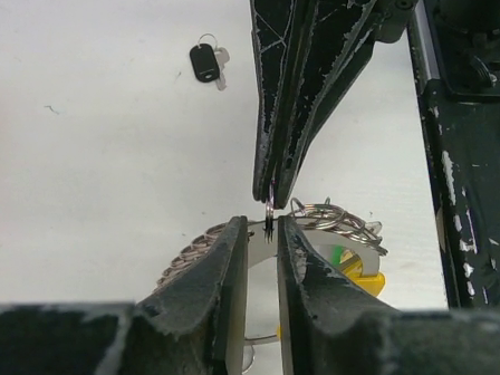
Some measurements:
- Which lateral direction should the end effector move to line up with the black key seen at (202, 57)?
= left
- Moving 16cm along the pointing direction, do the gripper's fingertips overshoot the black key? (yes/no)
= no
